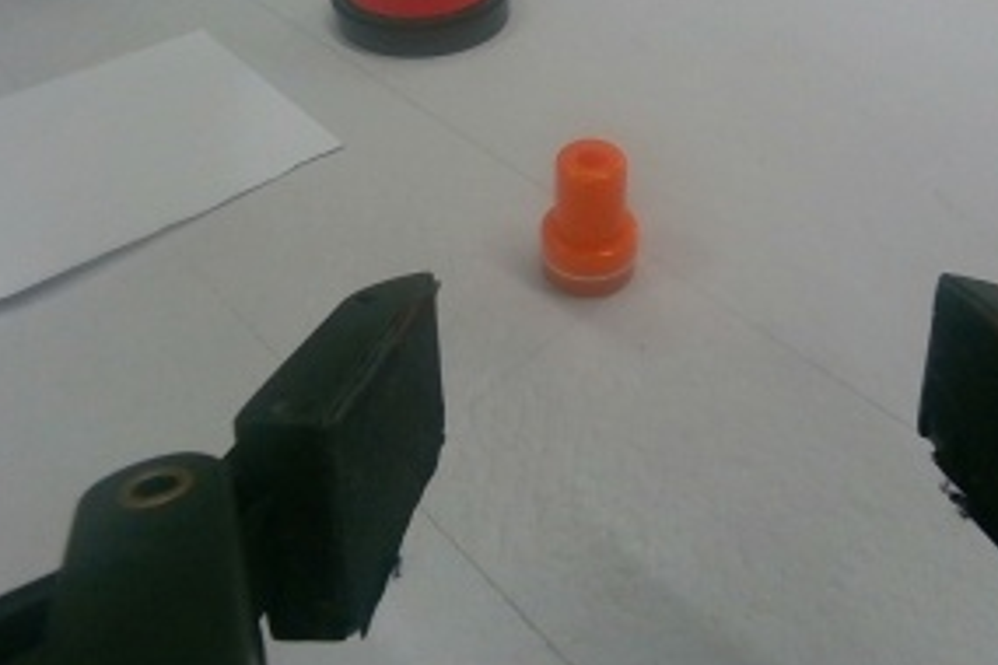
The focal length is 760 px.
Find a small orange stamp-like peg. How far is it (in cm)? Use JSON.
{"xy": [586, 222], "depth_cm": 19.1}
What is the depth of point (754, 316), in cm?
20.3
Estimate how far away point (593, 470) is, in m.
0.170
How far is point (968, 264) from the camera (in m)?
0.220
